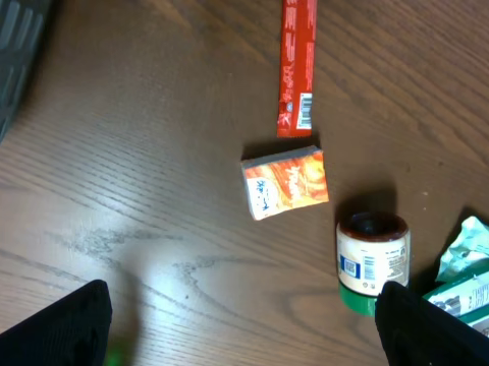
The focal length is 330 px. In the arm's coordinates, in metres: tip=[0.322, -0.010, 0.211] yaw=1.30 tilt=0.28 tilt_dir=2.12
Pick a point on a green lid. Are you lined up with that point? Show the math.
Green lid: pixel (359, 303)
Where the gripper would land: (193, 160)
Error right in the picture ≈ 0.154 m
Error up in the picture ≈ -0.135 m
Picture right, in the arm's axes = (cos(yaw), sin(yaw)) = (cos(1.30), sin(1.30)) = (0.267, 0.964)
Picture up, in the arm's axes = (-sin(yaw), cos(yaw)) = (-0.964, 0.267)
Move = error right × picture right + error up × picture up = 0.154 × (0.267, 0.964) + (-0.135) × (-0.964, 0.267) = (0.171, 0.112) m
Goal = tip + move = (0.322, -0.010) + (0.171, 0.112) = (0.493, 0.102) m
Length of the move = √(0.171² + 0.112²) = 0.204 m
Lined up (within 0.02 m)? 0.204 ≥ 0.02, so no
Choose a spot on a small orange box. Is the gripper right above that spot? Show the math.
Small orange box: pixel (284, 177)
Where the gripper would land: (193, 160)
Error right in the picture ≈ 0.078 m
Error up in the picture ≈ -0.011 m
Picture right, in the arm's axes = (cos(yaw), sin(yaw)) = (cos(1.30), sin(1.30)) = (0.267, 0.964)
Picture up, in the arm's axes = (-sin(yaw), cos(yaw)) = (-0.964, 0.267)
Move = error right × picture right + error up × picture up = 0.078 × (0.267, 0.964) + (-0.011) × (-0.964, 0.267) = (0.031, 0.072) m
Goal = tip + move = (0.322, -0.010) + (0.031, 0.072) = (0.353, 0.062) m
Length of the move = √(0.031² + 0.072²) = 0.078 m
Lined up (within 0.02 m)? 0.078 ≥ 0.02, so no
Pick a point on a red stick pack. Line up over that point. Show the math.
Red stick pack: pixel (293, 110)
Where the gripper would land: (193, 160)
Error right in the picture ≈ 0.090 m
Error up in the picture ≈ 0.047 m
Picture right, in the arm's axes = (cos(yaw), sin(yaw)) = (cos(1.30), sin(1.30)) = (0.267, 0.964)
Picture up, in the arm's axes = (-sin(yaw), cos(yaw)) = (-0.964, 0.267)
Move = error right × picture right + error up × picture up = 0.090 × (0.267, 0.964) + 0.047 × (-0.964, 0.267) = (-0.021, 0.099) m
Goal = tip + move = (0.322, -0.010) + (-0.021, 0.099) = (0.301, 0.089) m
Length of the move = √((-0.021)² + 0.099²) = 0.101 m
Lined up before moving (within 0.02 m)? 0.101 ≥ 0.02, so no
